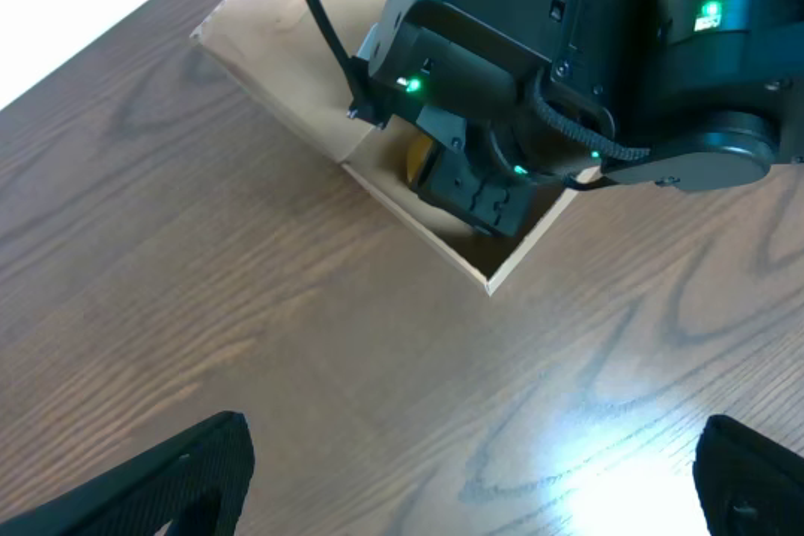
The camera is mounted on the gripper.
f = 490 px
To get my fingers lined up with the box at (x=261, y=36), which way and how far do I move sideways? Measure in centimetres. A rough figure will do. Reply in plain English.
With respect to the gripper tips, the lateral displacement of the box at (x=261, y=36) is 16 centimetres left.
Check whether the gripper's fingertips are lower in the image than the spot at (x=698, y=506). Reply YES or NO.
NO.
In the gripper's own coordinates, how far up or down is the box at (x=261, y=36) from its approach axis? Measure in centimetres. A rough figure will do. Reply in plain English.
The TCP, moving up or down in the gripper's own frame to center on the box at (x=261, y=36), needs to go 7 centimetres up.
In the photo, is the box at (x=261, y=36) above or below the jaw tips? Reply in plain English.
The box at (x=261, y=36) appears above the jaw tips in the photo.
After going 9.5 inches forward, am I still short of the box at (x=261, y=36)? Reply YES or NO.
YES.
